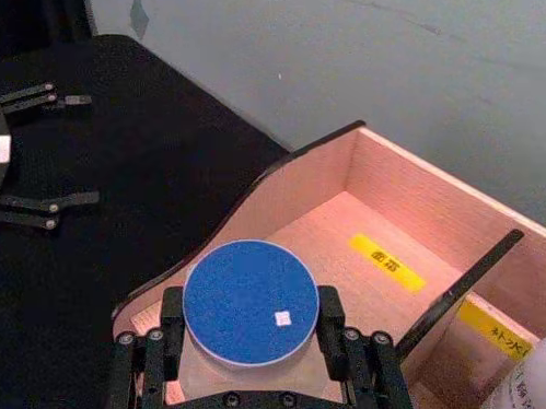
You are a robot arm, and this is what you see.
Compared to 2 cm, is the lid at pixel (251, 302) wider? Yes
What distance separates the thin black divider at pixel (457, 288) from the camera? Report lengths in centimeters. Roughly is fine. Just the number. 19
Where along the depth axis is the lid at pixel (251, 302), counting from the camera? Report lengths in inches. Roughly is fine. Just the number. 6
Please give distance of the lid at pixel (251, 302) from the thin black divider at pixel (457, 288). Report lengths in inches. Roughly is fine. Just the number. 4
